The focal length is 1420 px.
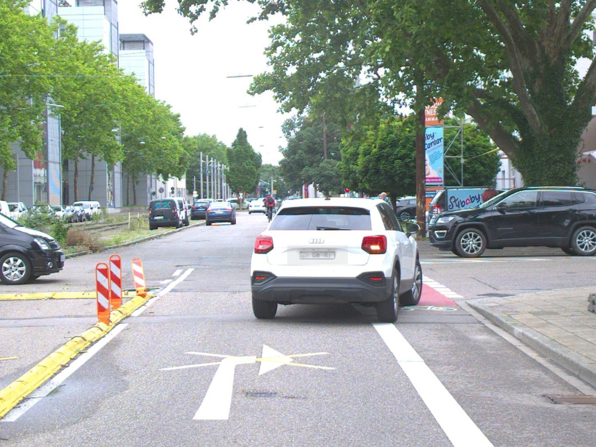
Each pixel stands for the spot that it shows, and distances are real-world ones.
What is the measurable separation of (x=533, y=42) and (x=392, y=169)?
24.8 meters

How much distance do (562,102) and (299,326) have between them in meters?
23.6

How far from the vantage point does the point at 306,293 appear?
1667 centimetres

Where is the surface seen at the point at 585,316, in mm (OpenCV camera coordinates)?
(3513, 1133, 17430)

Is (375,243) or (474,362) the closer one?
(474,362)

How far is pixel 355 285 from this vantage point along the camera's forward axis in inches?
652

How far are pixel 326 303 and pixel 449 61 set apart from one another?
23118 mm

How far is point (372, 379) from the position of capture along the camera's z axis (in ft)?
41.0

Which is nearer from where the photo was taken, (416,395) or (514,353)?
(416,395)

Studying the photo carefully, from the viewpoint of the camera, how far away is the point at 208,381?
12270 millimetres

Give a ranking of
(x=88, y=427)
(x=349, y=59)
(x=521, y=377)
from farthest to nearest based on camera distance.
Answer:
1. (x=349, y=59)
2. (x=521, y=377)
3. (x=88, y=427)

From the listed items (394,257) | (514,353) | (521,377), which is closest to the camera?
(521,377)

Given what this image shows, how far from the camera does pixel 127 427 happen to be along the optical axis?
32.2 feet

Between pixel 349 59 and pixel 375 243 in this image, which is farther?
pixel 349 59

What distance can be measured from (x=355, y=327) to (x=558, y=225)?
658 inches

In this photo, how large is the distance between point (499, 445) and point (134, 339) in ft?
24.3

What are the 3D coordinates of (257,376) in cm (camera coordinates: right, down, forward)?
(-35, 134, 1260)

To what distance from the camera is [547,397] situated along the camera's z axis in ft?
37.6

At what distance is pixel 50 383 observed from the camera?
39.4ft

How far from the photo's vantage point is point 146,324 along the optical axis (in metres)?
17.5

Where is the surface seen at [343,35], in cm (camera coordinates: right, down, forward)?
(138, -569, 4346)

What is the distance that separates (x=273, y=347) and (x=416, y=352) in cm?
150

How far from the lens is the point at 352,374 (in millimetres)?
12740
